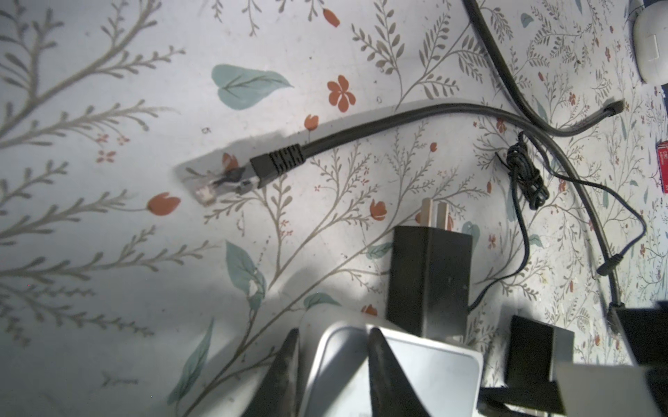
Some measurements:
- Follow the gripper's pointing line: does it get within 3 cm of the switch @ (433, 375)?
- no
